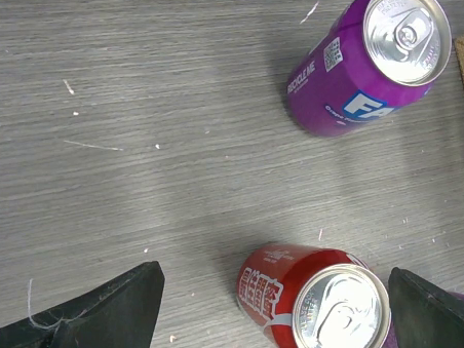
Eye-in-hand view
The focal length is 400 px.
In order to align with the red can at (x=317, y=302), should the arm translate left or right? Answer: Right.
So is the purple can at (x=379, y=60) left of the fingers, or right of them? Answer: Right.
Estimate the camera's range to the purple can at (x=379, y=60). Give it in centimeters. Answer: 20.6 cm.
